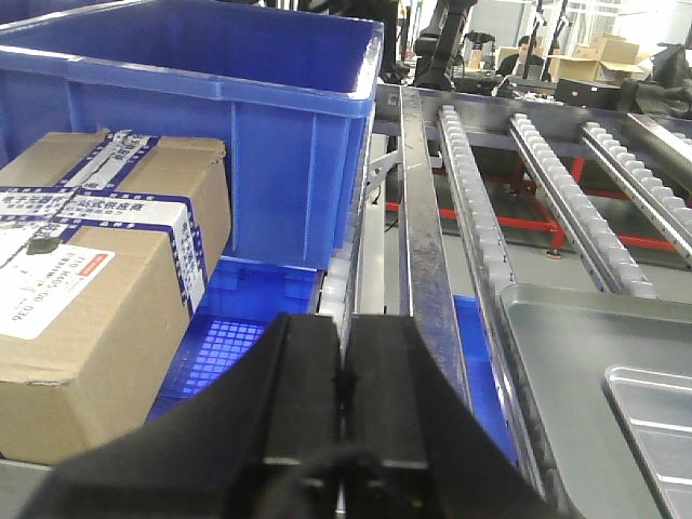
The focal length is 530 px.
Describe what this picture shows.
A dark gripper reaches over a work area with a taped cardboard box, blue plastic bins, grey trays and metal rails lined with small rollers.
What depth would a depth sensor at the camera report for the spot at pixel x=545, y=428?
The spot at pixel x=545, y=428 sits about 13.9 inches away.
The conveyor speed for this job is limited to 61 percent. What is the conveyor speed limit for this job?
61 percent
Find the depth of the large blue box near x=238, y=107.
15.7 inches from the camera.
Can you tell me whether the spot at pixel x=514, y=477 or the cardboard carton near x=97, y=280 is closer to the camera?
I'd say the spot at pixel x=514, y=477.
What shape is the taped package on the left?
Rectangular, like a box
